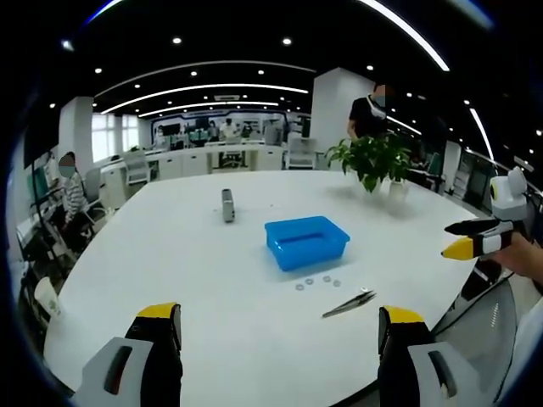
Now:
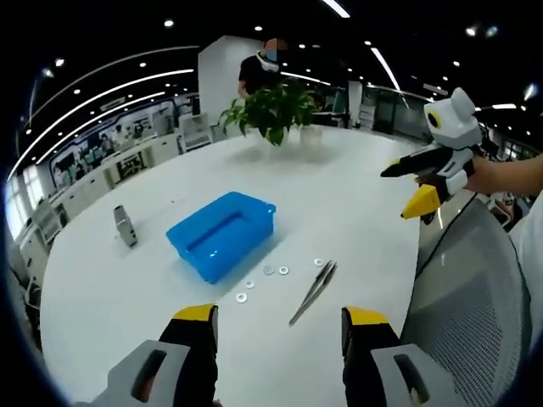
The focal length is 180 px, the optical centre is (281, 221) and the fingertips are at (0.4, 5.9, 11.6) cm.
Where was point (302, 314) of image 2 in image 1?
[335, 315]
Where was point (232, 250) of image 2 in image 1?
[306, 256]
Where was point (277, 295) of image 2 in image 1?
[325, 296]
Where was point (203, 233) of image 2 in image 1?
[289, 237]
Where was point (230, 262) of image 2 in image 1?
[301, 263]
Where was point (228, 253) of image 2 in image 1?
[303, 256]
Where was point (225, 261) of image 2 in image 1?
[298, 261]
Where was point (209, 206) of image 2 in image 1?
[301, 220]
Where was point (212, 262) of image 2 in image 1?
[289, 258]
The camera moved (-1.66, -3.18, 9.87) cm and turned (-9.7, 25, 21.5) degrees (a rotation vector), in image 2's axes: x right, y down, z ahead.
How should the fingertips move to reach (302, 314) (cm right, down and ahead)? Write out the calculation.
In image 1: (335, 315)
Lens distortion: large, but it has little effect on this depth
Without the rotation = (335, 315) rotated by (9.7, -25, -21.5) degrees = (277, 266)
Parallax in y = 266 − 314 = -48 px
Pixels from centre = 266 − 221 = 45 px
Depth = (focal length × move down − pixels from centre × move ahead) ÷ parallax = (180 × (-3.18) − 45 × 9.87) ÷ (-48) = (-572.4 − 444.15) ÷ (-48) = -1016.55 ÷ (-48) = 21.2 cm
Right of the camera ≈ 2.8 cm
Down from the camera ≈ 12.3 cm
Offset = (right, down, depth) − fingertips = (2.8, 12.3, 21.2) − (0.4, 5.9, 11.6) = (2.4, 6.4, 9.6) cm
Would closing now pinch that exact spot? no
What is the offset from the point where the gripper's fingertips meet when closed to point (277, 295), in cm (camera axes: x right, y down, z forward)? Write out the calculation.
In image 1: (325, 296)
Lens distortion: small
Without the rotation = (325, 296) rotated by (9.7, -25, -21.5) degrees = (264, 255)
Parallax in y = 255 − 295 = -40 px
Pixels from centre = 255 − 221 = 34 px
Depth = (focal length × move down − pixels from centre × move ahead) ÷ parallax = (180 × (-3.18) − 34 × 9.87) ÷ (-40) = (-572.4 − 335.58) ÷ (-40) = -907.98 ÷ (-40) = 22.7 cm
Right of the camera ≈ -0.5 cm
Down from the camera ≈ 10.0 cm
Offset = (right, down, depth) − fingertips = (-0.5, 10.0, 22.7) − (0.4, 5.9, 11.6) = (-0.9, 4.1, 11.1) cm
Would closing now pinch that exact spot? no
